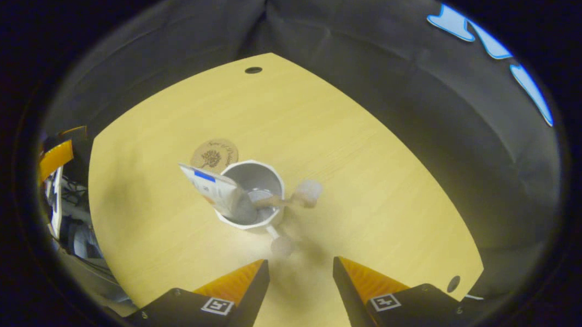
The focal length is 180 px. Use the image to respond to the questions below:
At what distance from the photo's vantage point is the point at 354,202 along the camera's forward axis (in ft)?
0.91

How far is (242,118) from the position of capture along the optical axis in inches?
14.27

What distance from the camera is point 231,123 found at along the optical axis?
0.35 meters

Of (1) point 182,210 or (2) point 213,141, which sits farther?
(2) point 213,141

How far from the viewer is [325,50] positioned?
487 mm

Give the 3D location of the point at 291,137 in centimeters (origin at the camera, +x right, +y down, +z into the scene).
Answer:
(0.0, -5.7, 33.9)

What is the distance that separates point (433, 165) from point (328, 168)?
292mm

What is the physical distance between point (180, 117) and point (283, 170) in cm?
31.3

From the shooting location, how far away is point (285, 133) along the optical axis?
0.34m

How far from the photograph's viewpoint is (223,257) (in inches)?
8.51

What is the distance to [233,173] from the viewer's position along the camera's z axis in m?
0.20

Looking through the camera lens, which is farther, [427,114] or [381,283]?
[427,114]

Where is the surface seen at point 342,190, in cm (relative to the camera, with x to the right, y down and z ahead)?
(9.0, 5.2, 28.9)

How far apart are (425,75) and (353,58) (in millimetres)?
232

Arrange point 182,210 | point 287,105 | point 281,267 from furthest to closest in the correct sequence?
point 287,105 > point 182,210 > point 281,267

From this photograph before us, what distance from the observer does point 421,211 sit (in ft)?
0.89

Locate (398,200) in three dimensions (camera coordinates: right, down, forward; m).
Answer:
(0.204, 0.076, 0.282)

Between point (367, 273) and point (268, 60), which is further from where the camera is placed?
point (268, 60)

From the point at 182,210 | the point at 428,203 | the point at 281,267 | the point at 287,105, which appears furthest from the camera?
the point at 287,105

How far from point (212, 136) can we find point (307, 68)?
0.51 meters

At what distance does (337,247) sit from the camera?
9.26 inches

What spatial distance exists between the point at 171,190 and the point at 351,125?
0.40 metres

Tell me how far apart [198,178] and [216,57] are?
1.21 meters
